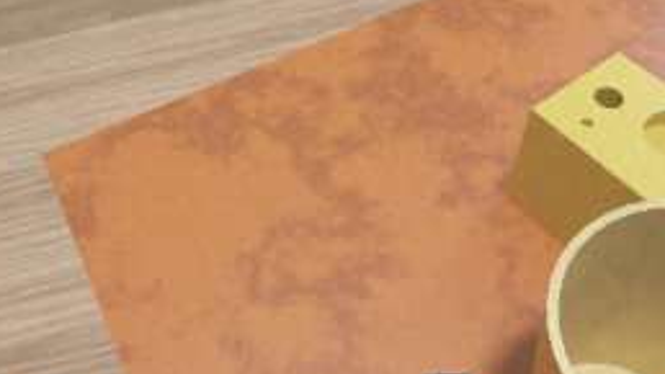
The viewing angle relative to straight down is 36°.
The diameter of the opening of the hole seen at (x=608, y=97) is 1.2 cm.
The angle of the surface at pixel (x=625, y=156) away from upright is 90°.
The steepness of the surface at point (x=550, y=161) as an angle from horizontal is 90°.
